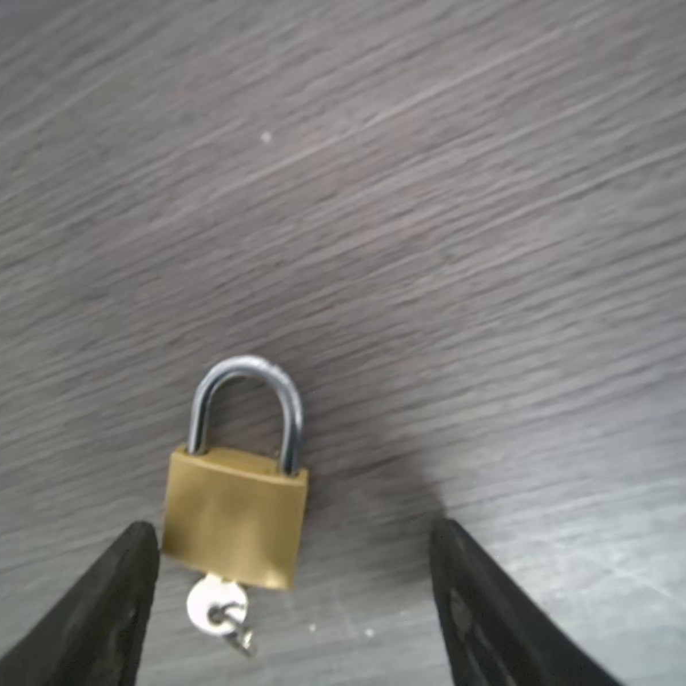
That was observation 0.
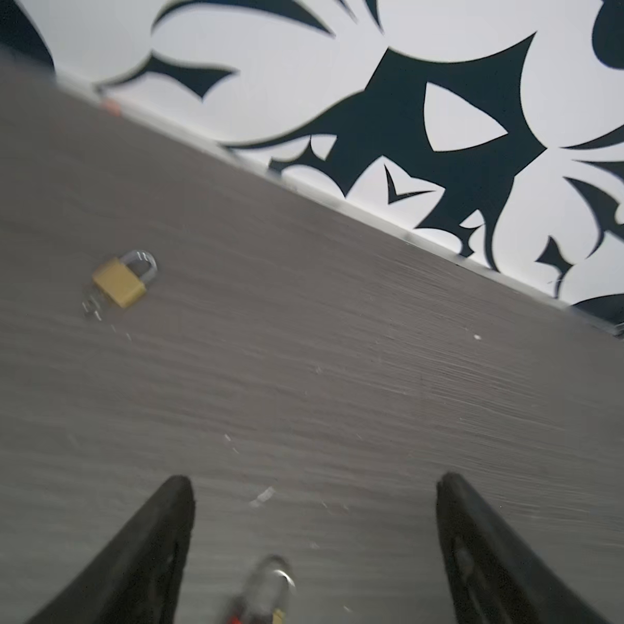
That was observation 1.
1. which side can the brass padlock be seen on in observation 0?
left
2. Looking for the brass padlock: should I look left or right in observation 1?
left
